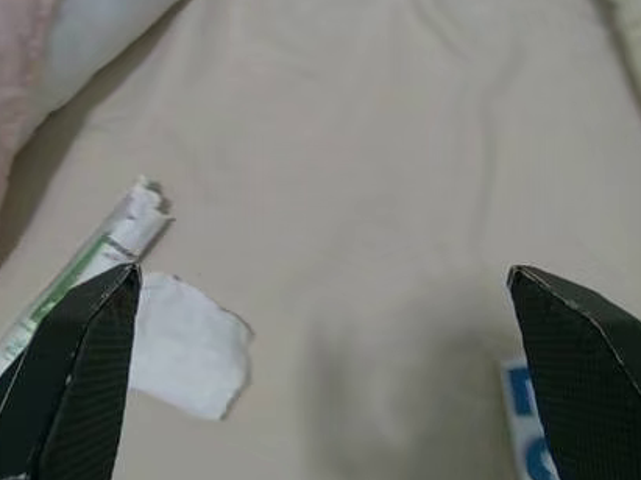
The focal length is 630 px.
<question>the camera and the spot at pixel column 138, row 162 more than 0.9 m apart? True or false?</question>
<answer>False.</answer>
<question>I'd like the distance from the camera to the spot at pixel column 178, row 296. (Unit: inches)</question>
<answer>13.9 in.</answer>
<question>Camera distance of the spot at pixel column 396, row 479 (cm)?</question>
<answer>30.7 cm.</answer>
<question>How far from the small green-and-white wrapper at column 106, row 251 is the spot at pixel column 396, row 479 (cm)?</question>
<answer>20.2 cm.</answer>
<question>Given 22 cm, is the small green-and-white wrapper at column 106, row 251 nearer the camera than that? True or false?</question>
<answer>False.</answer>
